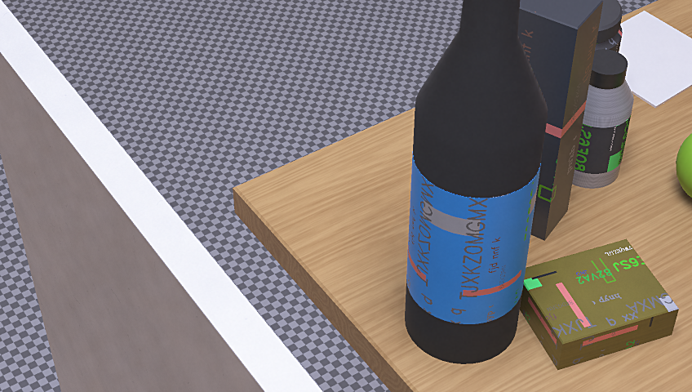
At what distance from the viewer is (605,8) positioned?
923 millimetres

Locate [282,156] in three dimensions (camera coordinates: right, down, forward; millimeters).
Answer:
(-121, -76, 2373)

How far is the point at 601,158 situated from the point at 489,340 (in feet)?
0.627

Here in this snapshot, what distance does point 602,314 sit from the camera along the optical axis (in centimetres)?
80.7

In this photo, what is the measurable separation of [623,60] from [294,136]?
1559 mm

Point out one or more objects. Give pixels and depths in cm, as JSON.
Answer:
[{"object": "bottle", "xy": [604, 122], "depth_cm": 89.0}]

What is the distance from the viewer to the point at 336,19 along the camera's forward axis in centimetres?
269.8

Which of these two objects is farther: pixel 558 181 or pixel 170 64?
pixel 170 64

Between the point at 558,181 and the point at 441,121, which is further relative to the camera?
the point at 558,181

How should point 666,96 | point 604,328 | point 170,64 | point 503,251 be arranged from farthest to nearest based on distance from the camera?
point 170,64
point 666,96
point 604,328
point 503,251

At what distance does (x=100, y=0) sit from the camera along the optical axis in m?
2.750

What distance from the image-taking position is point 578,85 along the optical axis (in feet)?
2.673

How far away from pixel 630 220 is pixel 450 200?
244mm

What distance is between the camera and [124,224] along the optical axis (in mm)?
607

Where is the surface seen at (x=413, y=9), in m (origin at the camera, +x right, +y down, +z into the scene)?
(0.148, -0.409, 2.724)

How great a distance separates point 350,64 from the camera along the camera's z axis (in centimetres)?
258.2

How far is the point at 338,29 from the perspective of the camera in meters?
2.669

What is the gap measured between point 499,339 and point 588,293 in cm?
6.9
